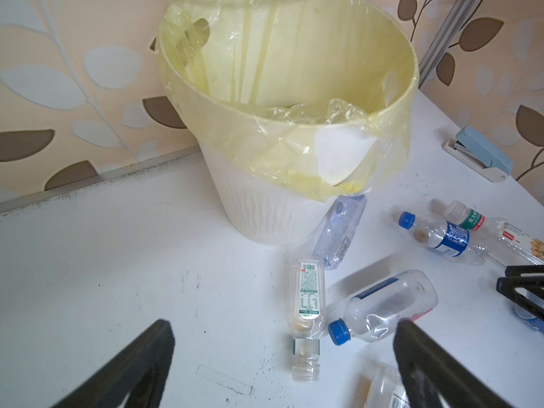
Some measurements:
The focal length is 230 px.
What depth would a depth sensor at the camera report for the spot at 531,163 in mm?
550 millimeters.
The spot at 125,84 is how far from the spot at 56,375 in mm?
422 millimeters.
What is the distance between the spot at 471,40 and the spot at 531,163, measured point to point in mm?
341 millimeters.
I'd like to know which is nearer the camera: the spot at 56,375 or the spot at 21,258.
The spot at 56,375.
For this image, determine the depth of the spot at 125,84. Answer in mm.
400 millimeters.
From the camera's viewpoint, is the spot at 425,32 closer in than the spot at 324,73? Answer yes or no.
No.
